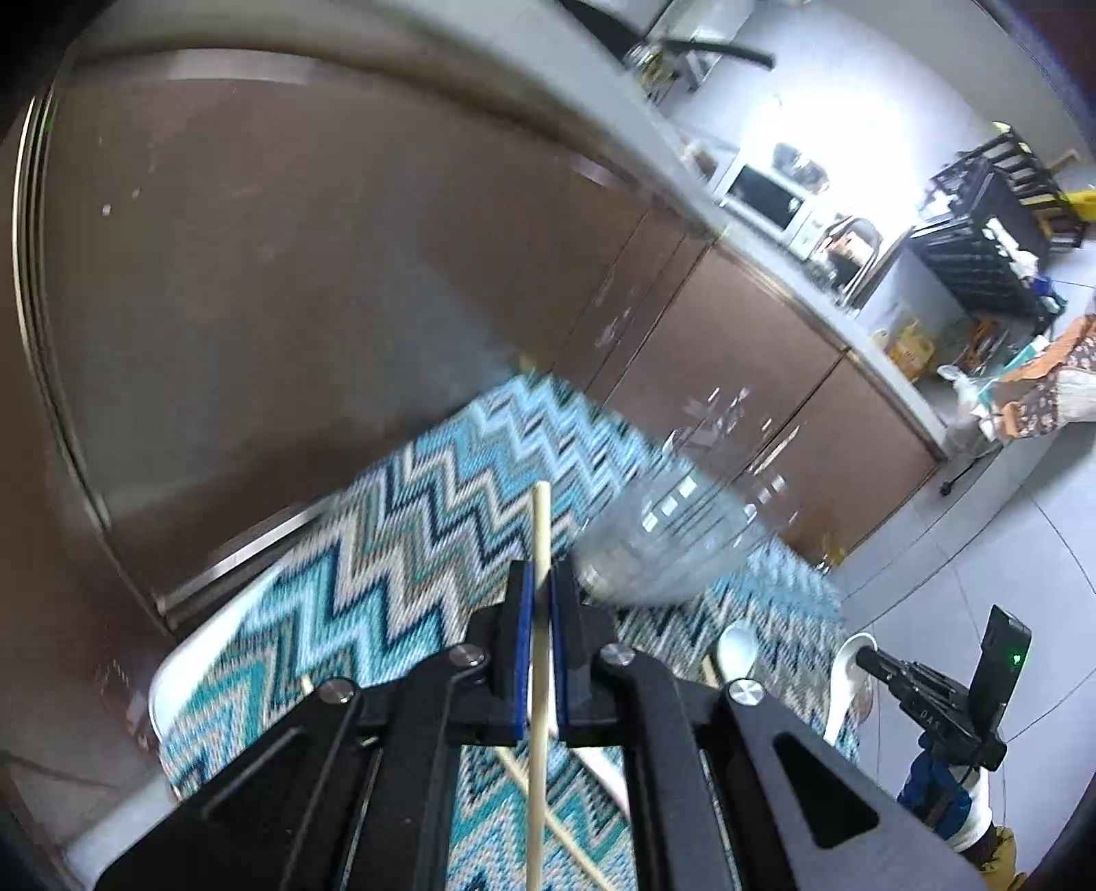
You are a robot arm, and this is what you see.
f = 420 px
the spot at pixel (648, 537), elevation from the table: 81 millimeters
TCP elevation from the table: 147 millimeters
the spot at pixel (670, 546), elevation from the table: 85 millimeters
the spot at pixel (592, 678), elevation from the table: 179 millimeters
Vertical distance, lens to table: 248 millimeters
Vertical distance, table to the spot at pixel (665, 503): 106 millimeters
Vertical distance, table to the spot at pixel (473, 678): 170 millimeters
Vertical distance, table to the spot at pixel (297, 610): 0 millimeters
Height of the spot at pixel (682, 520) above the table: 106 millimeters
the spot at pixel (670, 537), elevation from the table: 91 millimeters
